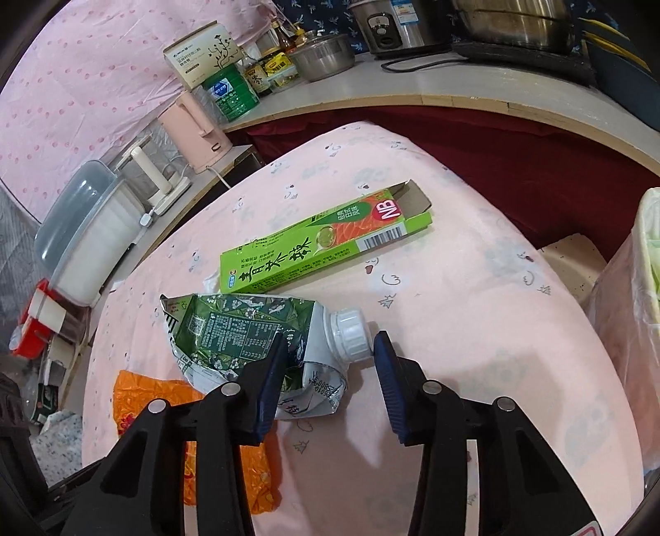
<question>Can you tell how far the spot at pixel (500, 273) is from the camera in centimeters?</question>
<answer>12.5</answer>
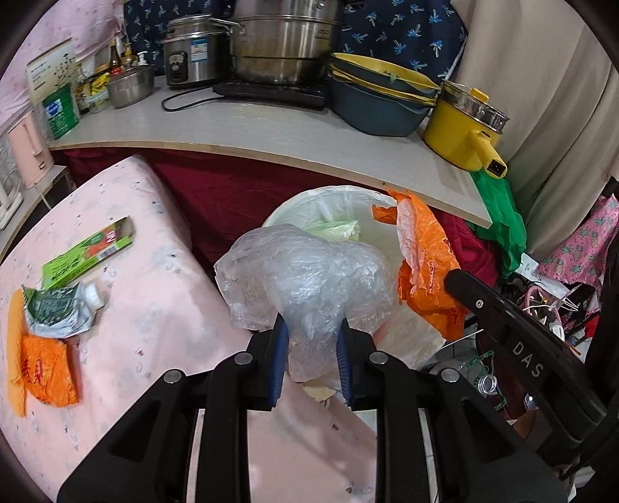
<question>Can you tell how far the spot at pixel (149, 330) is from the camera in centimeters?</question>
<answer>18.6</answer>
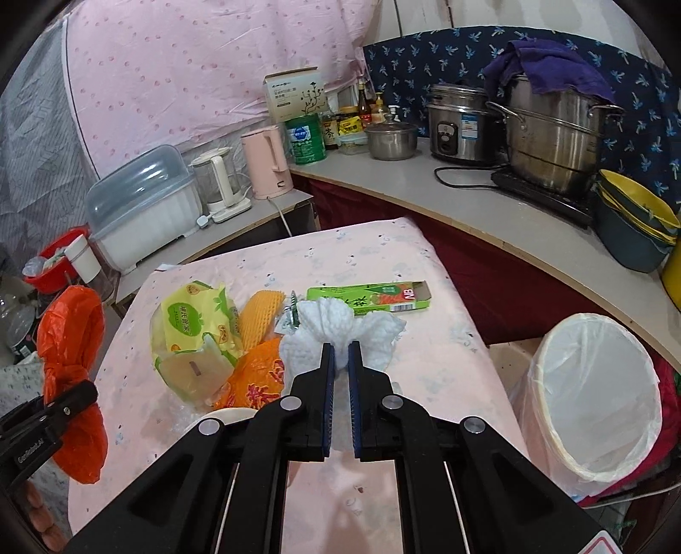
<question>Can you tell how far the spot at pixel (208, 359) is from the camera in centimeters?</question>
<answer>22.0</answer>
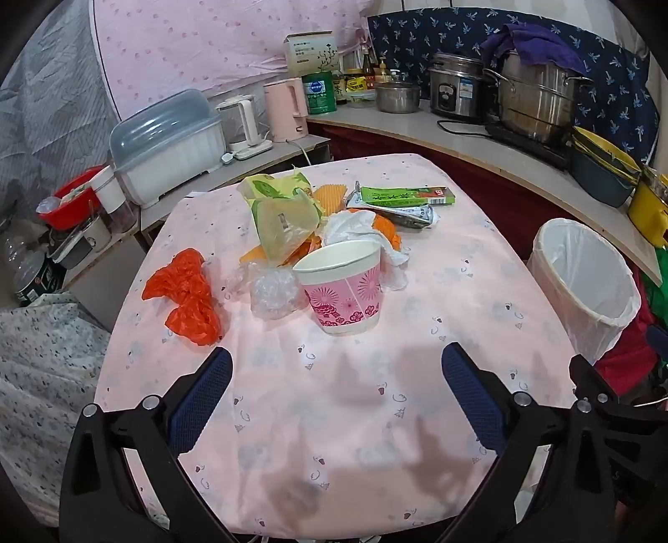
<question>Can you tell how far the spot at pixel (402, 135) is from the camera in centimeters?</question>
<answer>62.8</answer>
